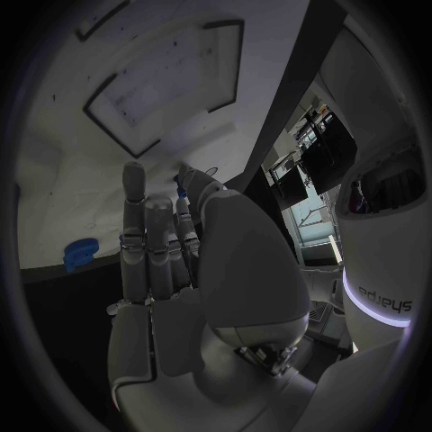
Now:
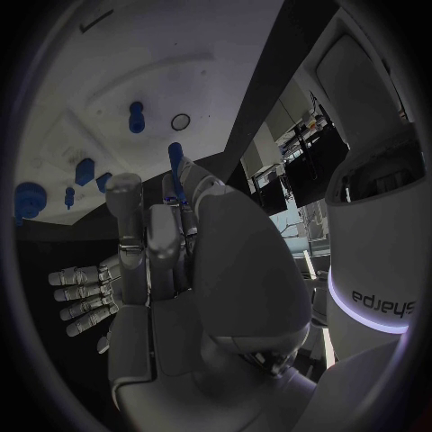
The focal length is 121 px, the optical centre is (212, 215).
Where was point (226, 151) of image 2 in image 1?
[245, 171]
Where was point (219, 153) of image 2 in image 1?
[239, 174]
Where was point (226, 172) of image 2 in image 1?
[245, 182]
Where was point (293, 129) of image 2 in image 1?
[305, 116]
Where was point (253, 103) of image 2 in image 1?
[266, 134]
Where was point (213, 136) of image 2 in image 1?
[235, 166]
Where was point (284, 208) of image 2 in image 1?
[304, 196]
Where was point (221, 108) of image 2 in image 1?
[241, 149]
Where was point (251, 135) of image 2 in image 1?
[266, 152]
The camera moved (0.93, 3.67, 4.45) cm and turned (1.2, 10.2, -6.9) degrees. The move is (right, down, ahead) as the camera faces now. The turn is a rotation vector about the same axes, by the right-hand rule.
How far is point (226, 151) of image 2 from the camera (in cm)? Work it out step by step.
In image 1: (245, 171)
Lens distortion: too large to triangulate
Estimated depth ≈ 24.8 cm
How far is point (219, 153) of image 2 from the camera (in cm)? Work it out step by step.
In image 1: (239, 174)
Lens distortion: too large to triangulate
Estimated depth ≈ 24.3 cm
